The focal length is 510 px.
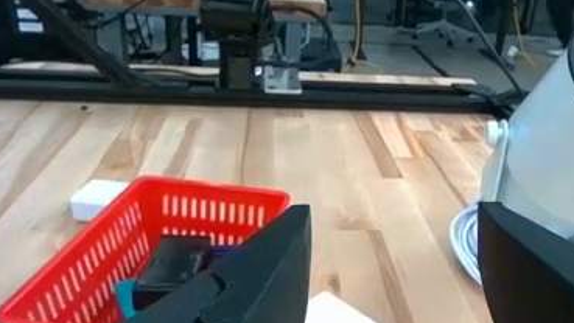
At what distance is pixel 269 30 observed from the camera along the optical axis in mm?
674

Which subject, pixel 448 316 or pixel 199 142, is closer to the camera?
pixel 448 316

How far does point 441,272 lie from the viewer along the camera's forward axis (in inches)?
14.98

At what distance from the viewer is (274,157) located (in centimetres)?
56.1

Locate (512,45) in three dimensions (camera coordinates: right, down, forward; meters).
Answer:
(1.977, -1.018, 4.194)

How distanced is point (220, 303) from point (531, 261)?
0.047 metres

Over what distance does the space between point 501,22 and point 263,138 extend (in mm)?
4135

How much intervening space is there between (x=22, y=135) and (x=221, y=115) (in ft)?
0.719

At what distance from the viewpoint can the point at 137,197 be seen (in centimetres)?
37.7

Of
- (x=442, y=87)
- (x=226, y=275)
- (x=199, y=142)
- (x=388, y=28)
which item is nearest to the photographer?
(x=226, y=275)

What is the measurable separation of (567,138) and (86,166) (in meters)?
0.438

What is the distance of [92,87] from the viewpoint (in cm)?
69.4

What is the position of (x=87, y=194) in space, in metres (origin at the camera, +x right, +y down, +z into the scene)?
(-0.158, 0.026, 0.435)

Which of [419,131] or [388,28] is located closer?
[419,131]

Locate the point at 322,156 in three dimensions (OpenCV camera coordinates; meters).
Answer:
(0.042, -0.007, 0.569)

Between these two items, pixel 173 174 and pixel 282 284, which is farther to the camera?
pixel 173 174

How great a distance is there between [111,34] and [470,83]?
126.6 cm

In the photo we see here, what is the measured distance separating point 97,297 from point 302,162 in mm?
272

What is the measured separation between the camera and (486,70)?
11.837 feet

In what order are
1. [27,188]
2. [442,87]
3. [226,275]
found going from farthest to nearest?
1. [442,87]
2. [27,188]
3. [226,275]

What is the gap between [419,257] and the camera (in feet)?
1.310

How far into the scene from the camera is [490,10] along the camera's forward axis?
13.588ft

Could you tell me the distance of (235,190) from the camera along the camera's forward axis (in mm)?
374
